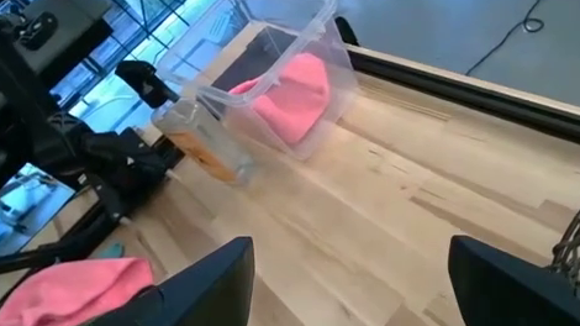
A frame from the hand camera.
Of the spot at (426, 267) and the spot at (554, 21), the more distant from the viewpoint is the spot at (554, 21).
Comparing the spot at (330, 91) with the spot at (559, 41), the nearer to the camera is the spot at (330, 91).
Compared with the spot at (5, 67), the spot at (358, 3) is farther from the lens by one hundred eighty-five centimetres.
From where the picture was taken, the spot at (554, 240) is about thirty-four centimetres away.
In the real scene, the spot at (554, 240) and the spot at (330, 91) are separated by thirty-three centimetres, point to point.
